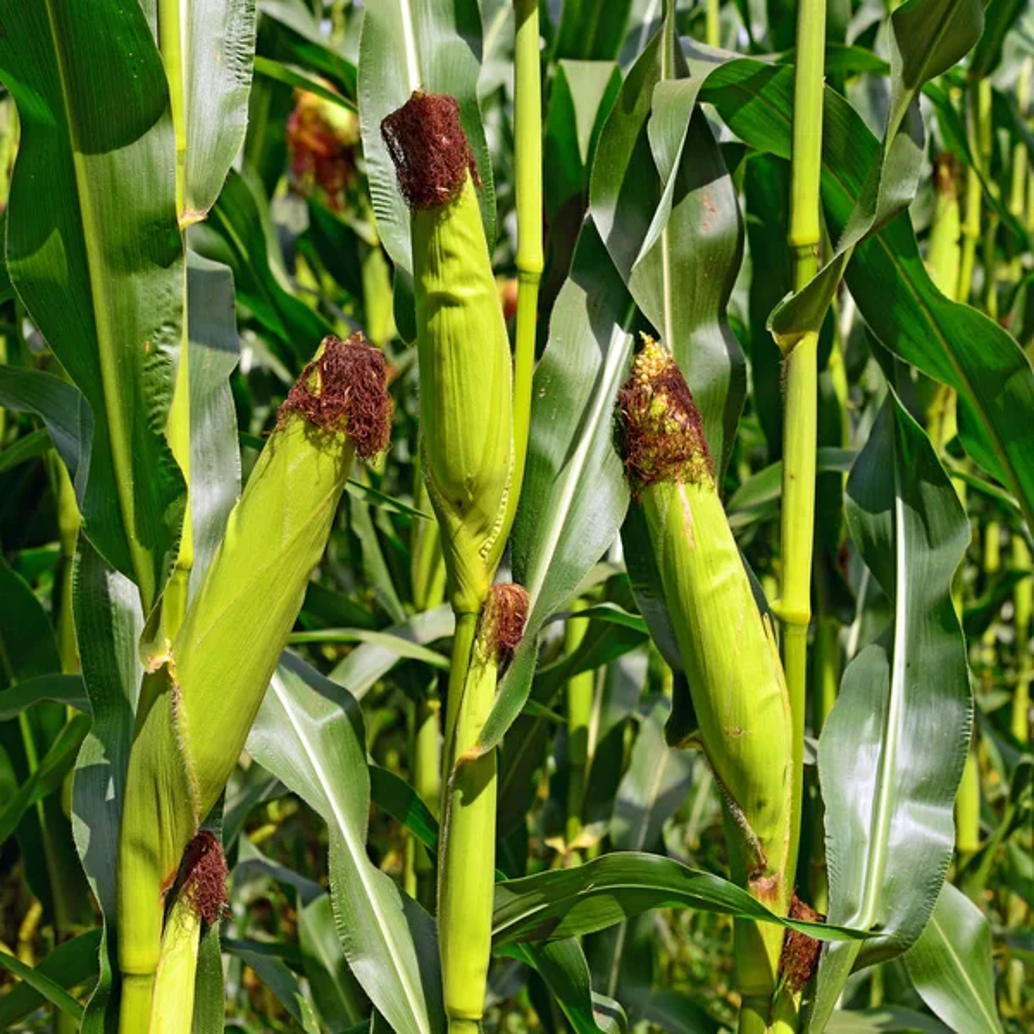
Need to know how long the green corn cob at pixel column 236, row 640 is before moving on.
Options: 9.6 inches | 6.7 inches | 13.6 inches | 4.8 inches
13.6 inches
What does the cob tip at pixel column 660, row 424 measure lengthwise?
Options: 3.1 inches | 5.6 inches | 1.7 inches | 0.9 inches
3.1 inches
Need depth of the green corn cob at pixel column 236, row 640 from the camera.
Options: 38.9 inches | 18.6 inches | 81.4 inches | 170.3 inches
38.9 inches
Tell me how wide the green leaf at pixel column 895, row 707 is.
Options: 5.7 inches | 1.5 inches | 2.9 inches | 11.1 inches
2.9 inches
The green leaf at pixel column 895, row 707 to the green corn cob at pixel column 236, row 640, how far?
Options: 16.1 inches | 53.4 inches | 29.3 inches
16.1 inches
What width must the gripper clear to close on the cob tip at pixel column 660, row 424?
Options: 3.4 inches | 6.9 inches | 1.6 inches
1.6 inches
